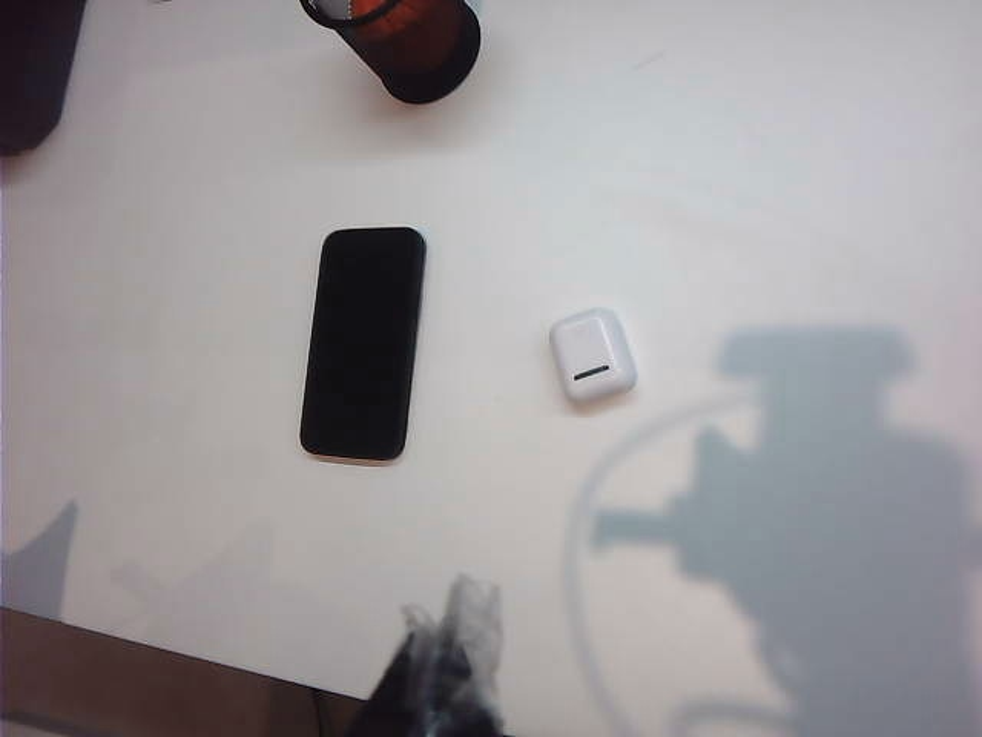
(1) how far to the phone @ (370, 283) from the fingertips
Options: 41.7 cm | 21.9 cm | 79.2 cm | 150.5 cm
Solution: 41.7 cm
